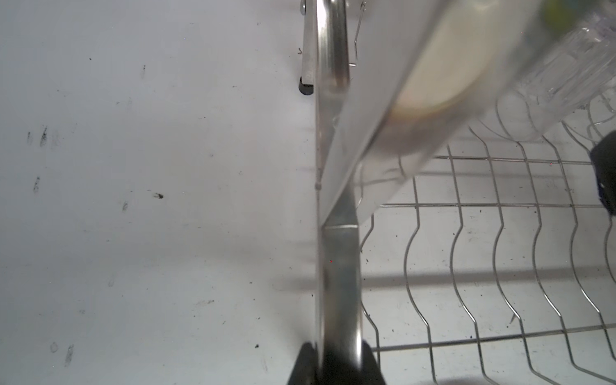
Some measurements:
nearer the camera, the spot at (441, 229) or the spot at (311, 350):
spot at (311, 350)
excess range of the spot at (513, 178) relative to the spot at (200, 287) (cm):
4
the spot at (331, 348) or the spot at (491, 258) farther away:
spot at (491, 258)
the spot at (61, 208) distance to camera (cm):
22
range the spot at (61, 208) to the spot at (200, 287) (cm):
12
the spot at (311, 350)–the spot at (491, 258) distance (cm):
22
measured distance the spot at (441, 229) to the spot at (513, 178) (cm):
10
